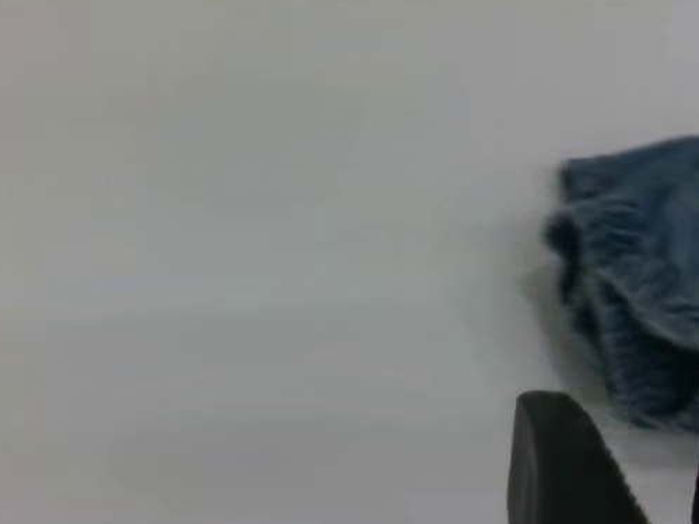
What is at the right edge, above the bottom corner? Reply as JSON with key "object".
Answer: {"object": "dark blue fabric"}
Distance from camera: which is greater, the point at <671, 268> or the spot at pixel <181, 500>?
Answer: The point at <671, 268> is the more distant one.
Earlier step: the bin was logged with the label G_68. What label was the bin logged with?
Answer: The bin was logged with the label G_68.
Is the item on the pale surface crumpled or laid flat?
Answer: Crumpled
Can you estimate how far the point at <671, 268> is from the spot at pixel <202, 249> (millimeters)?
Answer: My estimate is 279 mm.
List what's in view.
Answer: Blue cloth, pale surface, black gripper finger
